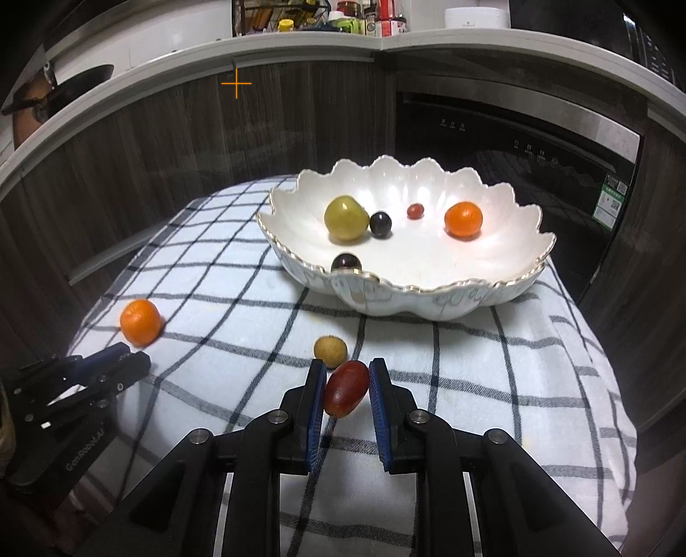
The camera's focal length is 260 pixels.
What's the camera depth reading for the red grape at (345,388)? 108 mm.
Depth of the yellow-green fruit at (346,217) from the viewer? 260 mm.
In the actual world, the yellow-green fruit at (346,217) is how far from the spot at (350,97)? 518 mm.
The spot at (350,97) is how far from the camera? 541 mm.
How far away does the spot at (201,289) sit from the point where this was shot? 249 mm.
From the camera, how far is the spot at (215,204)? 408 mm.
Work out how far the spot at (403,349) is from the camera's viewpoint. 190 mm.
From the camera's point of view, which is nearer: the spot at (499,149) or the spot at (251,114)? The spot at (499,149).
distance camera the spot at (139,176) 405 mm.
